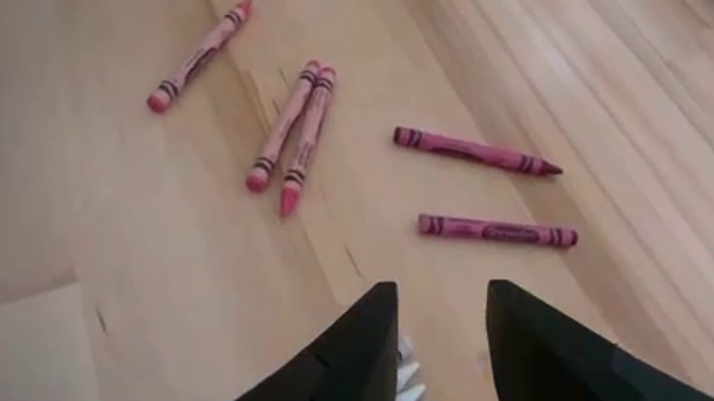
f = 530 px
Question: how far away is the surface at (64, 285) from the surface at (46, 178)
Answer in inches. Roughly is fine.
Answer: 2 in

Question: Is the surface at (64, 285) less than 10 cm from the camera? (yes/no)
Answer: No

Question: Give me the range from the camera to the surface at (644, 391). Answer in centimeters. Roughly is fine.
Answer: 6 cm

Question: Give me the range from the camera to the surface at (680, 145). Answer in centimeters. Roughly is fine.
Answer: 31 cm

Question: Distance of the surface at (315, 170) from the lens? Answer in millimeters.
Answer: 261 mm

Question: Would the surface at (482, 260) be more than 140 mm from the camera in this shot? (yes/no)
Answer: Yes

